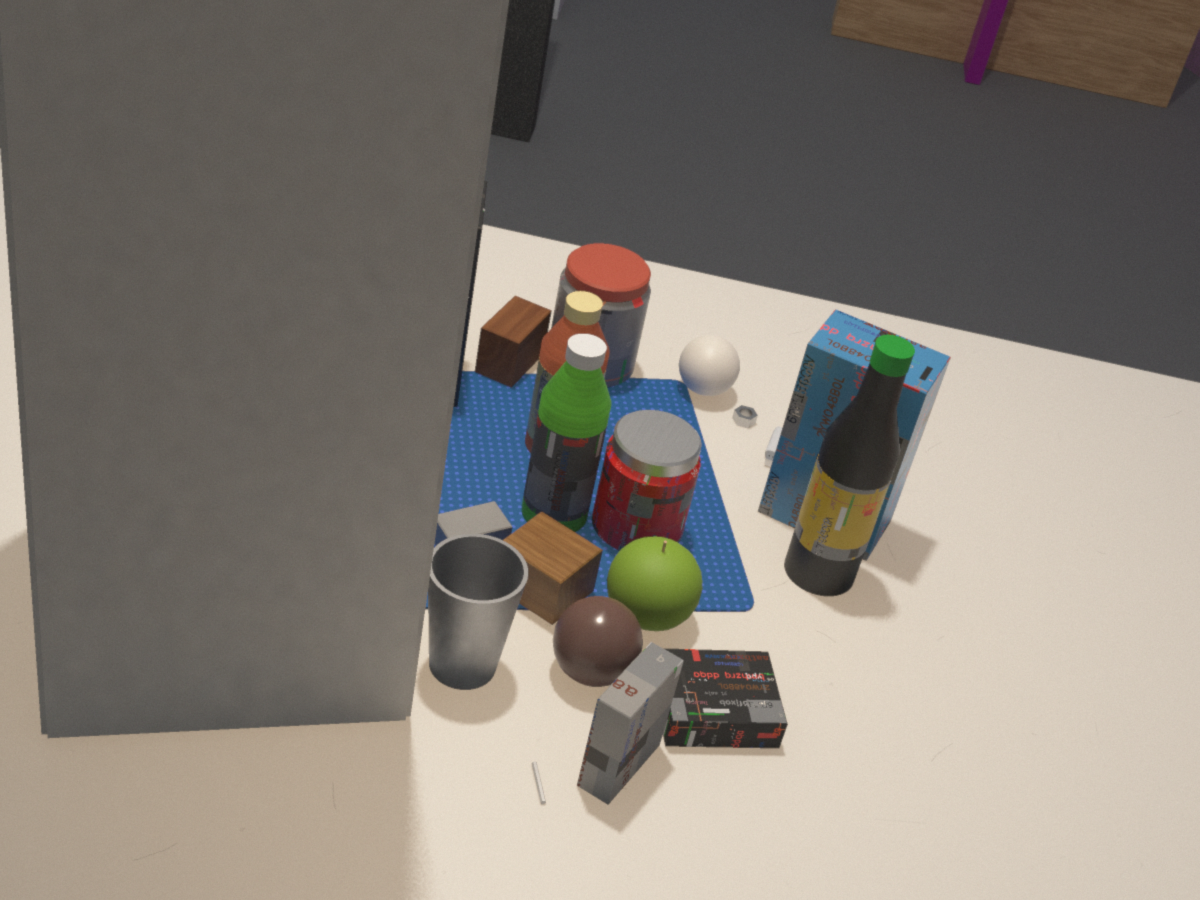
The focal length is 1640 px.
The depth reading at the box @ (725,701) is 3.9 feet.
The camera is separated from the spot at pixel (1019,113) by 13.4 feet.
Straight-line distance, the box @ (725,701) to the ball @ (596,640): 0.3 feet.
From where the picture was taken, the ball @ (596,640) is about 3.9 feet away.
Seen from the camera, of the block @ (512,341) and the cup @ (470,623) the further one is the block.
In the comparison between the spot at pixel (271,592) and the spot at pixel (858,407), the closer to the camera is the spot at pixel (271,592).
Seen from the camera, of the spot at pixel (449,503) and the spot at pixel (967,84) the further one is the spot at pixel (967,84).
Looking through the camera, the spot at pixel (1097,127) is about 13.4 feet away.
